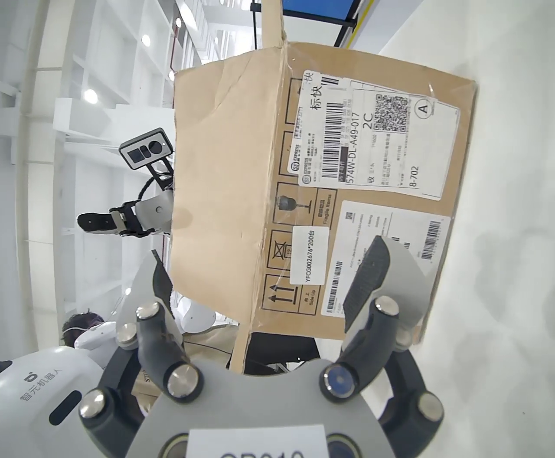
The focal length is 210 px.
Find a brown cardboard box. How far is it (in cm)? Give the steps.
Location: (236, 107)
Endpoints: (175, 171), (451, 216)
Apparent size = √((451 − 175)² + (216 − 171)²) = 280 px
Physical size ≈ 25.0 cm
Depth = focal length × physical size / apparent size = 210 × 25.0 / 280 = 18.8 cm
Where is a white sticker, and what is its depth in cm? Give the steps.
Location: (309, 243)
Endpoints: (307, 284), (311, 226)
Apparent size = √((311 − 307)² + (284 − 226)²) = 58 px
Physical size ≈ 5.1 cm
Depth = focal length × physical size / apparent size = 210 × 5.1 / 58 = 18.5 cm
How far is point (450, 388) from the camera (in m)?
0.148
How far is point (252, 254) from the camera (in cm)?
18.4
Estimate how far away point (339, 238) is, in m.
0.177
